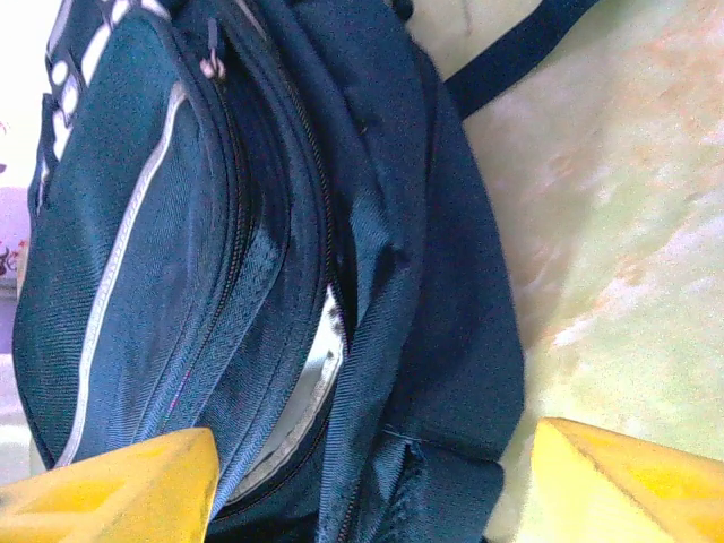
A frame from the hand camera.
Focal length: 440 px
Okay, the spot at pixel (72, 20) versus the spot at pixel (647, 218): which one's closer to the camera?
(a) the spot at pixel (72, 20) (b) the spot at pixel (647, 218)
b

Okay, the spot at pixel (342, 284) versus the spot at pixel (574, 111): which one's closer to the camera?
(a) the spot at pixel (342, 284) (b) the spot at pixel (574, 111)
a

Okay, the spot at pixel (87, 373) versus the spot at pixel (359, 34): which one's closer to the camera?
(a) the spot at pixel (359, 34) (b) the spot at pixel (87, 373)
a

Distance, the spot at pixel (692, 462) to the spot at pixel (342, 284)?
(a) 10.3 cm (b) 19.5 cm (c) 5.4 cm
a

